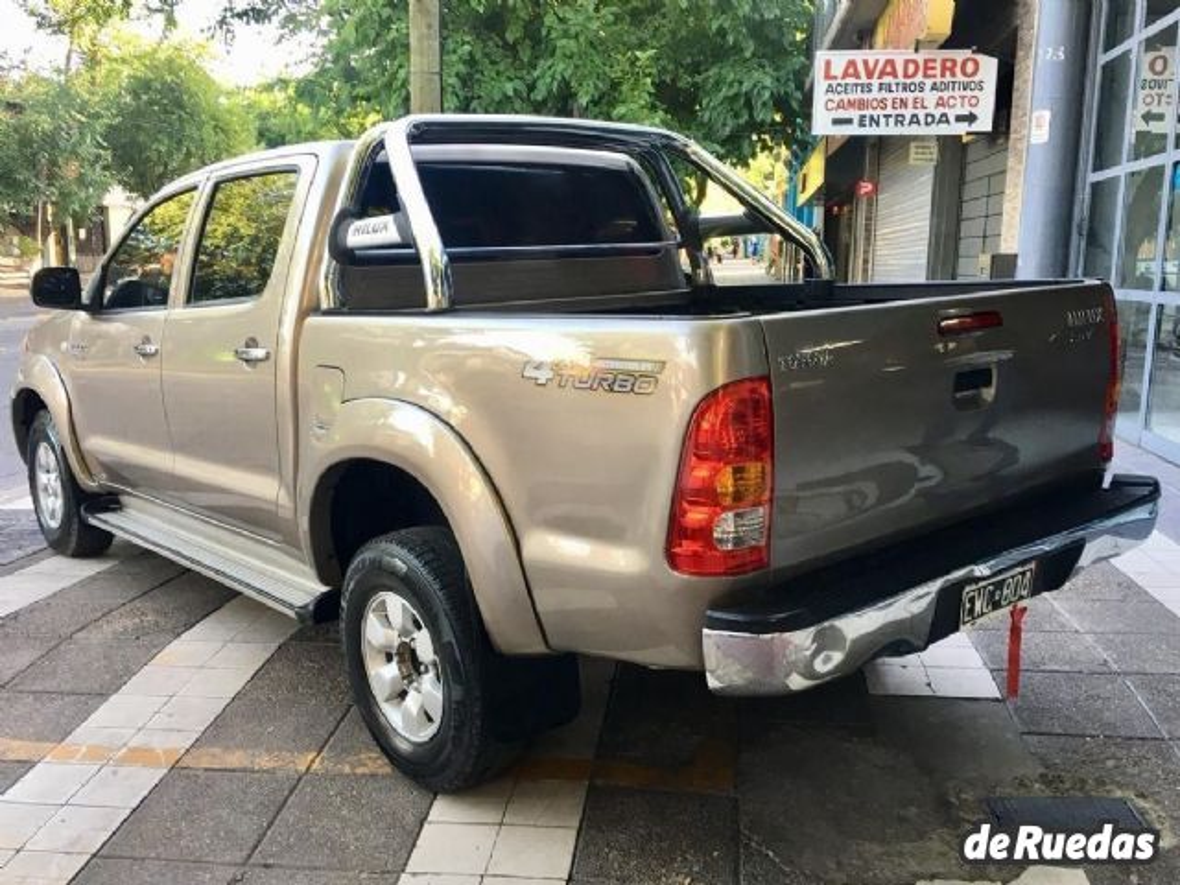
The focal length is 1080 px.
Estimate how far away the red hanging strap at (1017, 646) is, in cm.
367.6
